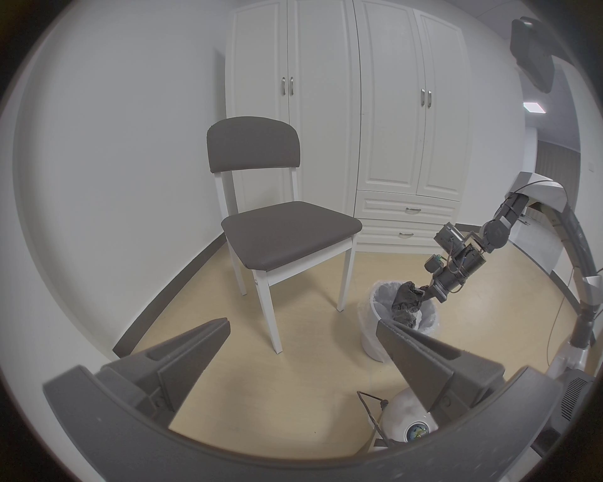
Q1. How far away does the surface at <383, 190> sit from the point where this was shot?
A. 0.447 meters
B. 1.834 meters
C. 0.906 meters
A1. C.

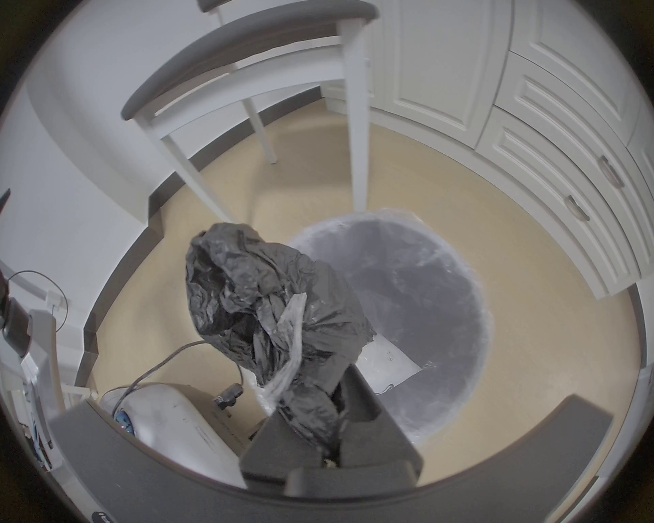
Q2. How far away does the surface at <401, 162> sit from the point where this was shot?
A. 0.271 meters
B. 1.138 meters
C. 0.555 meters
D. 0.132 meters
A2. C.

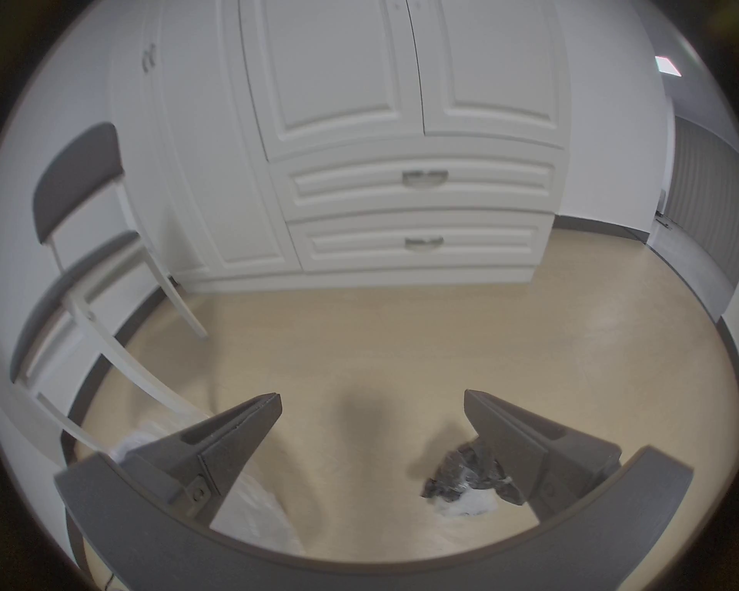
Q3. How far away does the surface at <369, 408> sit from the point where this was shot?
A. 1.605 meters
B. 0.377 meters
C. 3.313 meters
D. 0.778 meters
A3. B.

